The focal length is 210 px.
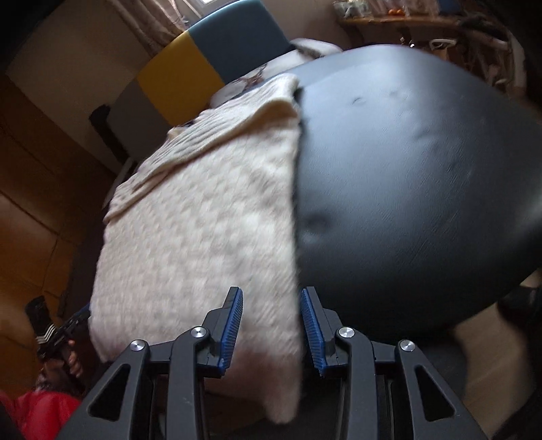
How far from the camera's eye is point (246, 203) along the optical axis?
19.8 cm

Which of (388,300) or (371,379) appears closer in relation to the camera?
(371,379)

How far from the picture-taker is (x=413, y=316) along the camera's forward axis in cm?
9.8

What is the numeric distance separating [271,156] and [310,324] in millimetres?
179

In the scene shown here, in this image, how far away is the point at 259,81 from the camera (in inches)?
25.96

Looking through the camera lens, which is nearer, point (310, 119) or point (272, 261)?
point (272, 261)

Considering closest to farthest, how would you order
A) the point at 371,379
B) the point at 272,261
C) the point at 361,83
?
the point at 371,379 → the point at 272,261 → the point at 361,83

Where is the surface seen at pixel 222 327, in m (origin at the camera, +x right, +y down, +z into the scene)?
(-0.021, 0.039, 0.088)

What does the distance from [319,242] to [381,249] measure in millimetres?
46

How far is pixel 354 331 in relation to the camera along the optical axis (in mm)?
79

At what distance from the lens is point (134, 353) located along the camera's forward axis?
6.3 centimetres

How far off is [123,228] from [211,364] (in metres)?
0.38

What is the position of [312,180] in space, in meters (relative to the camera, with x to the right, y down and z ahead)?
(0.038, -0.054, 0.185)

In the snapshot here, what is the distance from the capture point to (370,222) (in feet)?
0.46

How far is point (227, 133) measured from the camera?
0.893 feet

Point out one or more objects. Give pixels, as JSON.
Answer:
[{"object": "beige wall", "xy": [68, 54]}]

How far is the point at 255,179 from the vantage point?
0.682ft

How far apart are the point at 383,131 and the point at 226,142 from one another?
21.1 centimetres
